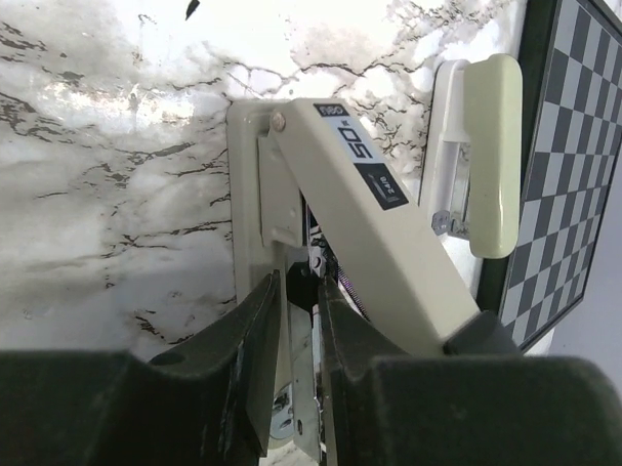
Q1. How much distance separates the camera from the point at (257, 44)? Measure in cm.
A1. 14.0

Q2. Tell me the distance between the point at (257, 44) and the point at (378, 199). Measure in cm.
A2. 7.3

Q3. For the point at (111, 61) and the point at (464, 212), whose distance to the camera is larger?
A3. point at (464, 212)

Q4. I need the depth offset of the point at (454, 97) relative to the point at (378, 199), please. Measure in cm.
A4. 9.9

